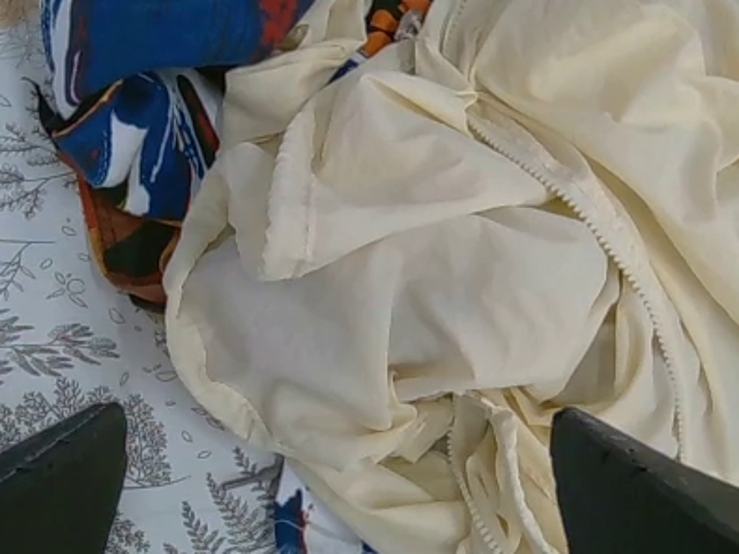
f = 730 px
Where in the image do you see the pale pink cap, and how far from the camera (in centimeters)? I can't see the pale pink cap here.
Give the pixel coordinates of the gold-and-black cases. I don't see any gold-and-black cases in this image.
Give the depth of the cream cloth seen at (547,231) relative to the camera. Reply in plain English. The camera is 29.9 cm from the cream cloth seen at (547,231).
